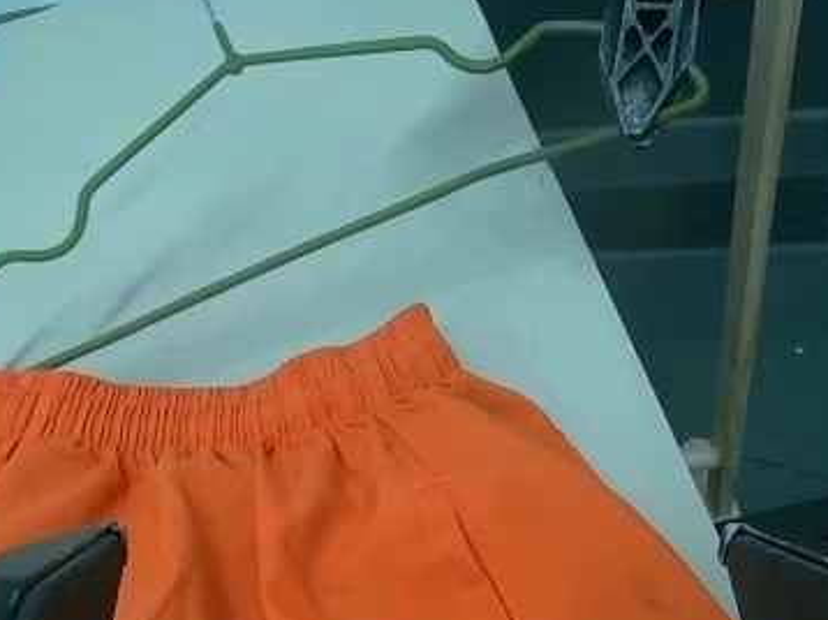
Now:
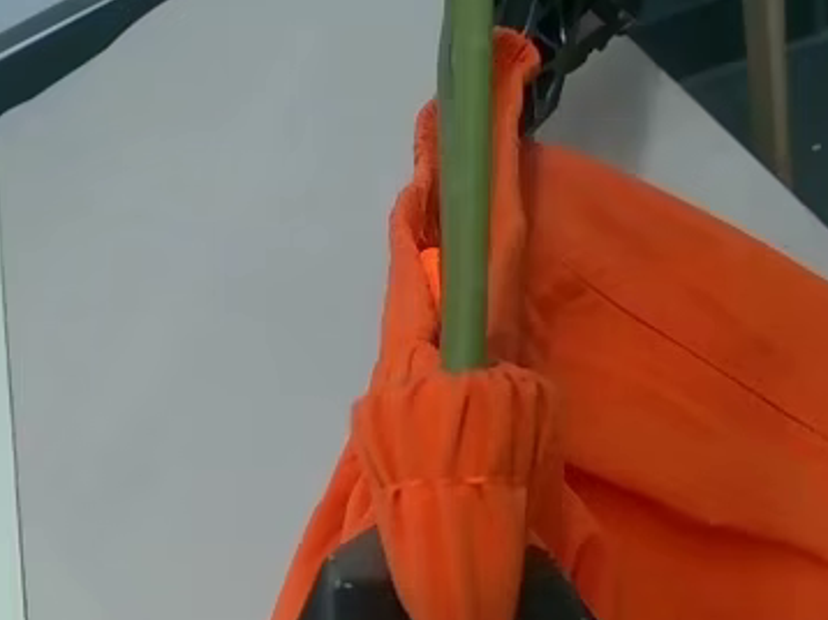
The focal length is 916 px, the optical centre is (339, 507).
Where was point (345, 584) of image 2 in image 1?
on the gripper
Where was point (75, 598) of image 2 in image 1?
out of view
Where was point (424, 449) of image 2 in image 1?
moved
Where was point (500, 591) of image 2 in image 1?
moved
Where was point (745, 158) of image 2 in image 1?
[571, 276]
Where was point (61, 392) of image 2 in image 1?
out of view
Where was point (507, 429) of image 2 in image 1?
moved
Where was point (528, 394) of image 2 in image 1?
moved
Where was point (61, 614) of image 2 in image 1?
out of view
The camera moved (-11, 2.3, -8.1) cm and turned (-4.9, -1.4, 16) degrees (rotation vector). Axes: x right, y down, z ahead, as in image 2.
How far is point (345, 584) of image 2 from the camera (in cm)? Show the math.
Same point in image 1: it moves with the camera, so can't triangulate
Depth ~ 7.1 cm
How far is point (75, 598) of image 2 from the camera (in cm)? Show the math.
Same point in image 1: out of view, so can't triangulate
Depth ~ 40.2 cm
